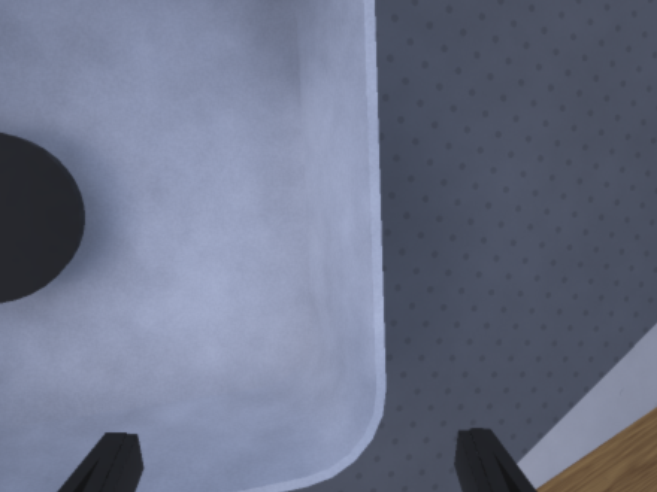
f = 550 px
please estimate depth for the bin at column 181, row 236
(Unit: centimetres) 19.5 centimetres
please estimate depth for the cap at column 3, row 216
(Unit: centimetres) 16.6 centimetres
please estimate depth for the spot at column 341, row 377
(Unit: centimetres) 18.0 centimetres
please estimate depth for the spot at column 577, row 455
(Unit: centimetres) 26.9 centimetres
please estimate depth for the spot at column 536, row 482
(Unit: centimetres) 26.4 centimetres
